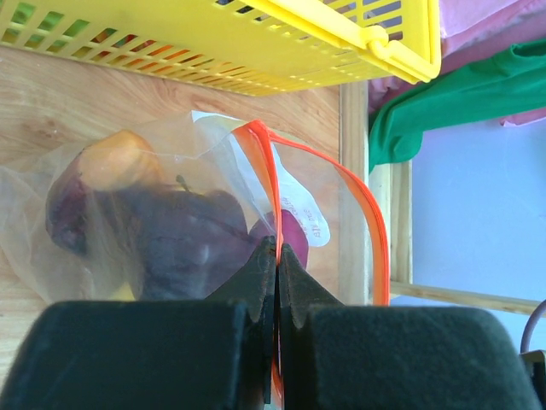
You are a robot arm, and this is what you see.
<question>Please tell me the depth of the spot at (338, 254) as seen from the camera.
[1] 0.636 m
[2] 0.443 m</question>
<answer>1</answer>
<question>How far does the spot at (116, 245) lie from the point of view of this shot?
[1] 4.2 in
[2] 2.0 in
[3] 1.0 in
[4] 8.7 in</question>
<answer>4</answer>
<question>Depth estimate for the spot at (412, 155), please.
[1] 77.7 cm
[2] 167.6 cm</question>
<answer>1</answer>
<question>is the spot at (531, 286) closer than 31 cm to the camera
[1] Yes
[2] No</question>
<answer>2</answer>
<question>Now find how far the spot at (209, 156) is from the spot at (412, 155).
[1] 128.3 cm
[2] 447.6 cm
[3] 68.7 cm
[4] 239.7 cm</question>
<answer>3</answer>
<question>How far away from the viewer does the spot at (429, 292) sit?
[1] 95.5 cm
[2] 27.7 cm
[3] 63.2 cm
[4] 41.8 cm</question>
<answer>3</answer>
